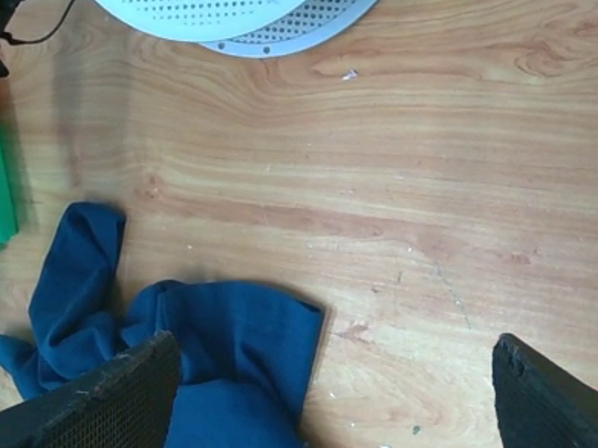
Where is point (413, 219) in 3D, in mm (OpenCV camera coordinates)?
(64, -2, 362)

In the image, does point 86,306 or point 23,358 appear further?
point 23,358

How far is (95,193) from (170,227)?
8.7 centimetres

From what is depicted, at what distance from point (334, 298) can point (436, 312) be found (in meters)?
0.068

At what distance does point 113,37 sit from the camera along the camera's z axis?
50.4 cm

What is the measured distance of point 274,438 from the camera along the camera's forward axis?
1.280 ft

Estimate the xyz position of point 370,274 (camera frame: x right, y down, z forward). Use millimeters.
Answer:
(43, 30, 380)

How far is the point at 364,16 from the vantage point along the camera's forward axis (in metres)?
0.374

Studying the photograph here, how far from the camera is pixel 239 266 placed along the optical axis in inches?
17.39

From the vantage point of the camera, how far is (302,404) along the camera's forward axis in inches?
16.16

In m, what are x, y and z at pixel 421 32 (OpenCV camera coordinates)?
(0.066, -0.102, 0.353)

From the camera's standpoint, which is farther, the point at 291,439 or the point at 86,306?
the point at 86,306

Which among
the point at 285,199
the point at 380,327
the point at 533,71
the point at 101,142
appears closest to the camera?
the point at 533,71

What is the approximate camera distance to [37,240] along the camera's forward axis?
58.1cm

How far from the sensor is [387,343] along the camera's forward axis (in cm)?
37.6

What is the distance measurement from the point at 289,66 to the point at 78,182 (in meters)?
0.224

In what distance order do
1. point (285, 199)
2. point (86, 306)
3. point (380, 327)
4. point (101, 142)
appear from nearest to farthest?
point (380, 327), point (285, 199), point (86, 306), point (101, 142)

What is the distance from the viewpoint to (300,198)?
0.408 m

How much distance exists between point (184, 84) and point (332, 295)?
0.597ft

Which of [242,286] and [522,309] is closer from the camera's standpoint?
[522,309]

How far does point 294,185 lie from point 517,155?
142mm

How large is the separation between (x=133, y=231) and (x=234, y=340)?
5.32 inches

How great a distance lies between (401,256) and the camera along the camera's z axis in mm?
367
